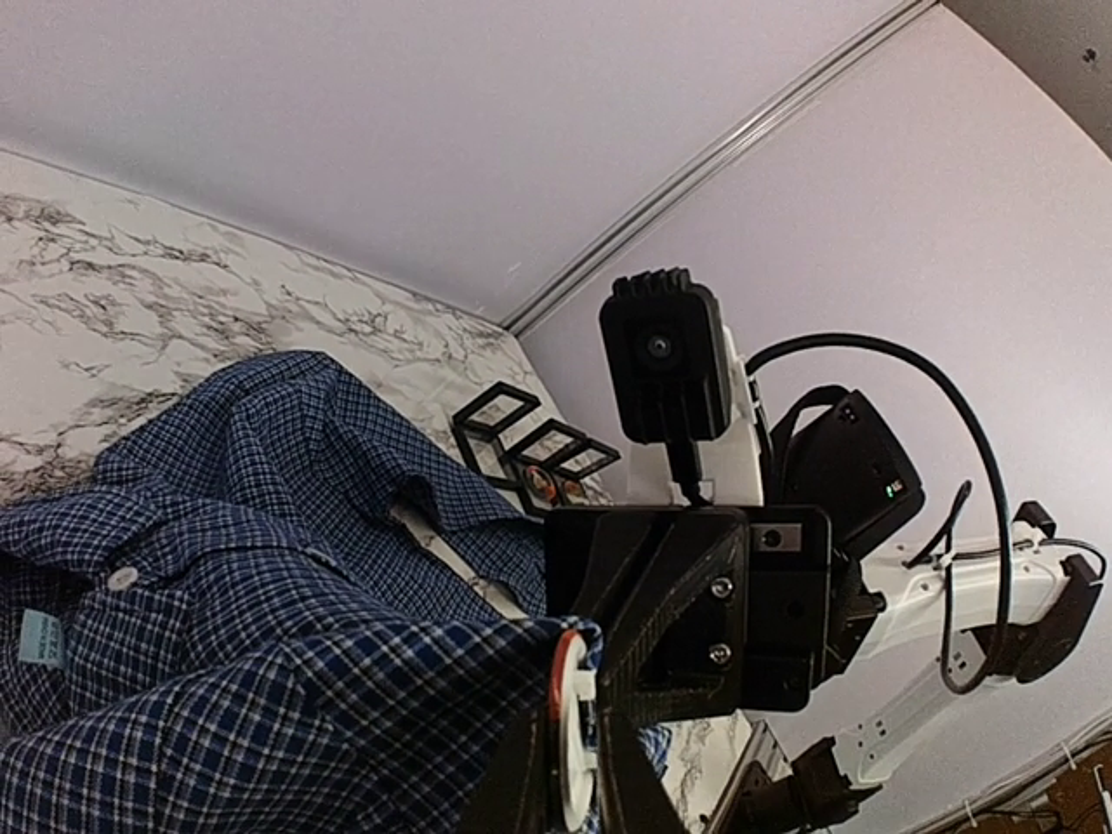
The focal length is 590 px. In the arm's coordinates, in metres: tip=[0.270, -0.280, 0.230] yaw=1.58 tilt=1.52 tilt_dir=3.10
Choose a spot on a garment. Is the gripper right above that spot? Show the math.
Garment: at (379, 673)
Spot straight below the gripper: (406, 798)
Error right in the picture ≈ -0.024 m
Error up in the picture ≈ 0.014 m
Picture right, in the arm's axes = (cos(yaw), sin(yaw)) = (cos(1.58), sin(1.58)) = (-0.009, 1.000)
Picture up, in the arm's axes = (-sin(yaw), cos(yaw)) = (-1.000, -0.009)
Move = error right × picture right + error up × picture up = -0.024 × (-0.009, 1.000) + 0.014 × (-1.000, -0.009) = (-0.014, -0.024) m
Goal = tip + move = (0.270, -0.280) + (-0.014, -0.024) = (0.256, -0.304) m
Length of the move = √((-0.014)² + (-0.024)²) = 0.028 m
Lined up (within 0.02 m)? 0.028 ≥ 0.02, so no
